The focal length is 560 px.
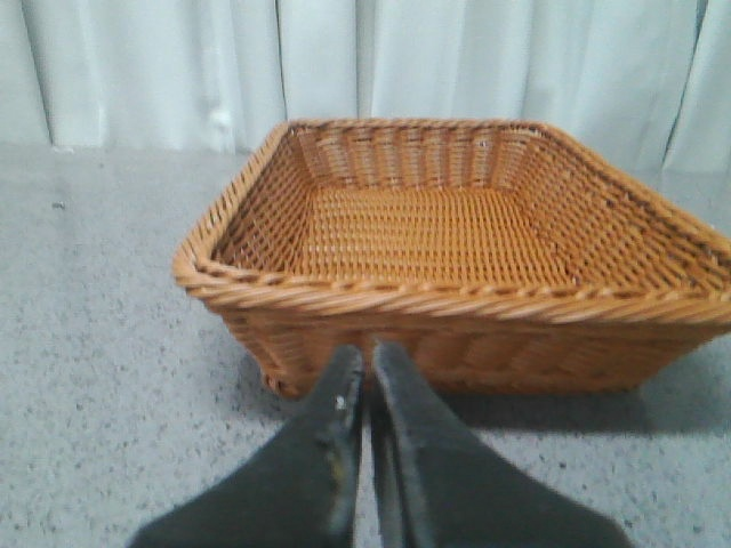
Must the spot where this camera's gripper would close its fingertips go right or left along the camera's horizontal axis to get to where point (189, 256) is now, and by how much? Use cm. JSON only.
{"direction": "left", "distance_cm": 7.0}

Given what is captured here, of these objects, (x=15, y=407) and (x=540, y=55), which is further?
(x=540, y=55)

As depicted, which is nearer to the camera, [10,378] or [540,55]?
[10,378]

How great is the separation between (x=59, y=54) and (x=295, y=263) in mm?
463

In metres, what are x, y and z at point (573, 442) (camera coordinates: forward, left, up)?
(0.233, -0.085, -0.078)

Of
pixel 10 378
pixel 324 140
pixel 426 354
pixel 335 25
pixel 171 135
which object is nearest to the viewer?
pixel 426 354

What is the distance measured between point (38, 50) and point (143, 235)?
1.164 ft

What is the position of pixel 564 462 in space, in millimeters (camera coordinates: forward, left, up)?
(222, -78, -83)

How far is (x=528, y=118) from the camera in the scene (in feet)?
2.12

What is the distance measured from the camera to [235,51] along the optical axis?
1.967ft

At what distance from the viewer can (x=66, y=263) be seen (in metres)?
0.37

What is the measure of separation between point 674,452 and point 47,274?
355 mm

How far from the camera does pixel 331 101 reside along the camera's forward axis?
623mm

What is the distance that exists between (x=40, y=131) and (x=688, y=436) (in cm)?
69.1

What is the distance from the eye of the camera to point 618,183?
1.135ft

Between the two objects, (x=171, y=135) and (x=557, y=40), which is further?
(x=171, y=135)

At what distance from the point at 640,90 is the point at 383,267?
1.332 ft

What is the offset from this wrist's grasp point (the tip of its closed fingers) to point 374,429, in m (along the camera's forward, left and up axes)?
(-0.011, -0.002, 0.000)

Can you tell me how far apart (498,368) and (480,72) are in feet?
1.47

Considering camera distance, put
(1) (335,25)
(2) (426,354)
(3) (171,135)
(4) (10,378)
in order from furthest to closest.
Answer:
(3) (171,135), (1) (335,25), (4) (10,378), (2) (426,354)

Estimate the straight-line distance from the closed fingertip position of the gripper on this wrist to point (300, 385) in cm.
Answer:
13.1

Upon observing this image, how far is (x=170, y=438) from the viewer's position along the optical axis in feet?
0.74

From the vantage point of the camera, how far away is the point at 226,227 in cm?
26.6

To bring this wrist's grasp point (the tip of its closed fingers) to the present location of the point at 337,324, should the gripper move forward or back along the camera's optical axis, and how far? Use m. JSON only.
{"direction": "forward", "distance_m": 0.090}

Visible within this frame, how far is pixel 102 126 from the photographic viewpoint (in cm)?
64.9

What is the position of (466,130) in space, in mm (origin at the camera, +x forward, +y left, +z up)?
(496, -88, 106)

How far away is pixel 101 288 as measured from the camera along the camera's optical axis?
34.2 cm
